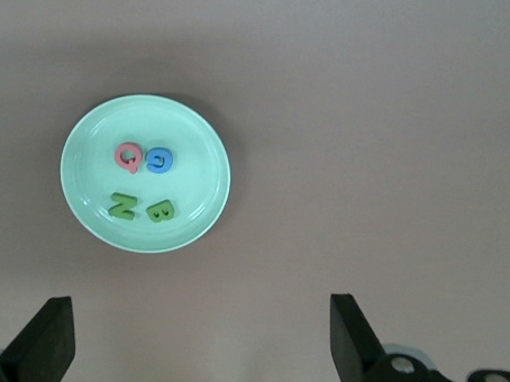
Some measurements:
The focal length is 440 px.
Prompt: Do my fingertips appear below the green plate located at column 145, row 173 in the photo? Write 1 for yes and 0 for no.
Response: 1

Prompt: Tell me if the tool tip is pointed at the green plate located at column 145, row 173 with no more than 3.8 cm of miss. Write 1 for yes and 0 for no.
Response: 0

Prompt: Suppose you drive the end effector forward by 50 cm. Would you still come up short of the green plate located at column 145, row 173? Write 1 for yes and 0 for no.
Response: 0

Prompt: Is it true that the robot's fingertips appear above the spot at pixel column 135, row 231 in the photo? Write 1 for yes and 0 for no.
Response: 0

